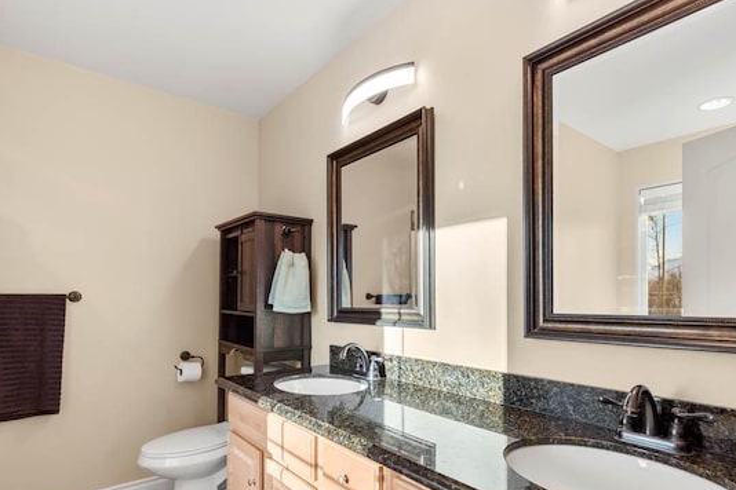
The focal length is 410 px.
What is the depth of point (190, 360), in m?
2.611
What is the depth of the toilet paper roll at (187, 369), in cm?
251.6
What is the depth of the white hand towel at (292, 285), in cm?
214.8
